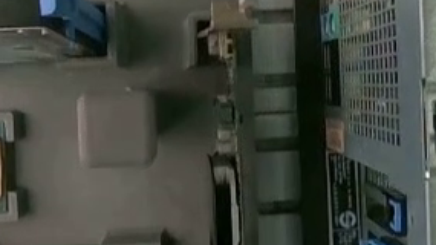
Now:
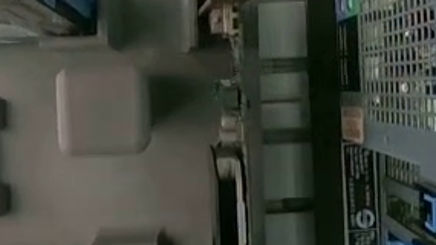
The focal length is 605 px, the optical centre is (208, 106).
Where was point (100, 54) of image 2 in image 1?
[110, 72]
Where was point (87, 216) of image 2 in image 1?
[98, 217]
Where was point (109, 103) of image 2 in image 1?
[122, 122]
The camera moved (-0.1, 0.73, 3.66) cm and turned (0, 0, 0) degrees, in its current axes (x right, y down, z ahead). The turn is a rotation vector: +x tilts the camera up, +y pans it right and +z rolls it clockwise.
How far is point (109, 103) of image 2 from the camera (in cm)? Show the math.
Match in image 1: (122, 122)
Lens distortion: small
With the camera's turn undone = (122, 122) rotated by (0, 0, 0) degrees = (122, 122)
Disparity in y = 122 - 103 = 19 px
Pixels from centre = 122 - 106 = 16 px
Depth = (focal length * move down - pixels from centre * move ahead) / disparity = (605 * 0.73 - 16 * 3.66) / 19 = (441.65 - 58.56) / 19 = 383.09 / 19 = 20.2 cm
